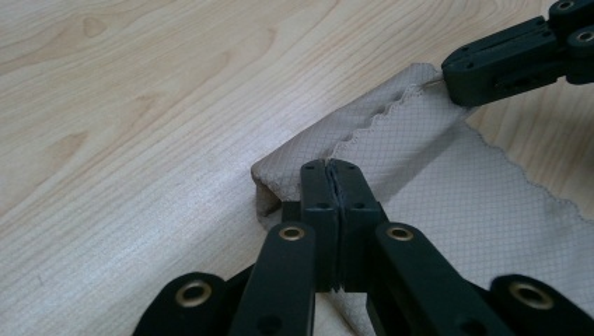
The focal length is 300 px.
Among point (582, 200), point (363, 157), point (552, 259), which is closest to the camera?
point (363, 157)

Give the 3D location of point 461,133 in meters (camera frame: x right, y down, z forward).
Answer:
(0.092, -0.019, 0.167)

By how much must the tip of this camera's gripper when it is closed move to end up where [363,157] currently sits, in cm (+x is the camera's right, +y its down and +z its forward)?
(1.3, -1.0, -0.5)

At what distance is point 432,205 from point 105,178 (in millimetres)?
146

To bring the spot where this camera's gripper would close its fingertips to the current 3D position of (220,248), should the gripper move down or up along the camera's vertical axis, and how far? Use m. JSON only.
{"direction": "down", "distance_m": 0.027}

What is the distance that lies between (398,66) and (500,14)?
112mm

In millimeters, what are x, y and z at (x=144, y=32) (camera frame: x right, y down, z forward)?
(-84, -75, 167)

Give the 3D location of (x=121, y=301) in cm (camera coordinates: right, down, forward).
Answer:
(-6.4, 5.0, 11.1)

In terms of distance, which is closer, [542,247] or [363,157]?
[363,157]

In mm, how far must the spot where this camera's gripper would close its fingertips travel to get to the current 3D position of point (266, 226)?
33

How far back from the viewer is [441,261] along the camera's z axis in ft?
0.199

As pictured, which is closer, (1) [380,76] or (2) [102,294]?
(2) [102,294]

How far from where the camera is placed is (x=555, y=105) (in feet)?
0.623

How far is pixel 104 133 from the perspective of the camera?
0.453ft

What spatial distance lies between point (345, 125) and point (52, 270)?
124 millimetres

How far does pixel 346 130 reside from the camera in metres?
0.119

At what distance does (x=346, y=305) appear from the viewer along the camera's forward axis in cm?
10.1

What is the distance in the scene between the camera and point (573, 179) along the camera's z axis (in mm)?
166

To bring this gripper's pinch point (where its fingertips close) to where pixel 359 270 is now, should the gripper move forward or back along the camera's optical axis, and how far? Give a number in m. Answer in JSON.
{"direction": "back", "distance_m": 0.035}

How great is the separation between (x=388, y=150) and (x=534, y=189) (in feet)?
0.332

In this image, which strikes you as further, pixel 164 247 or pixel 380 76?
pixel 380 76

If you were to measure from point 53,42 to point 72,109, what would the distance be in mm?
45

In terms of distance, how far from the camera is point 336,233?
3.05 inches

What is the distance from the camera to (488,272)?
12.1cm

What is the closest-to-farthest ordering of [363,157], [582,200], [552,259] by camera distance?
[363,157]
[552,259]
[582,200]

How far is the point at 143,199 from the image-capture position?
12.8cm

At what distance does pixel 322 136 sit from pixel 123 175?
8.8 cm
